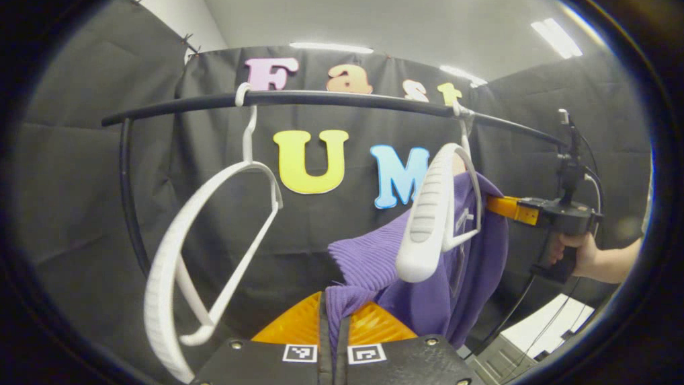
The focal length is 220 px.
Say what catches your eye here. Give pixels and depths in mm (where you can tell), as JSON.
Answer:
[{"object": "rail", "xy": [334, 99]}, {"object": "purple sweater", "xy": [429, 307], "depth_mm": 159}]

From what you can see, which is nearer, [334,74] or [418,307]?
[418,307]

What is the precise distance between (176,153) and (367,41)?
249.1 centimetres

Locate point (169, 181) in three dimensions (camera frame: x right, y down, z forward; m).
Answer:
(-0.748, -0.045, 0.714)

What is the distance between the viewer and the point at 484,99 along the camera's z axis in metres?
1.111

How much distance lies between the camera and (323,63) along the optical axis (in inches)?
36.50

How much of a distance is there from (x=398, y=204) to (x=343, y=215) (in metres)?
0.262

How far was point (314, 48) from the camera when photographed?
0.901 m

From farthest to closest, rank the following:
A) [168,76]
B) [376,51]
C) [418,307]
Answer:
[376,51] > [168,76] > [418,307]

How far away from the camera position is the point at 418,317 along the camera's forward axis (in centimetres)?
15.7

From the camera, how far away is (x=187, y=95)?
758 millimetres

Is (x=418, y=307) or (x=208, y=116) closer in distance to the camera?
(x=418, y=307)

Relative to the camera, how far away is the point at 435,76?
1.098m

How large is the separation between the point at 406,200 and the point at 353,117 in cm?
50.4

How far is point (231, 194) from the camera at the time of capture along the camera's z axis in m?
0.782

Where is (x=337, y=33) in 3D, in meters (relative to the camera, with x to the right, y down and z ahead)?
(-0.009, -2.058, 1.817)

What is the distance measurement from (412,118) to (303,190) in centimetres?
71.0

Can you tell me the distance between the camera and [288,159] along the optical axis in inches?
34.25
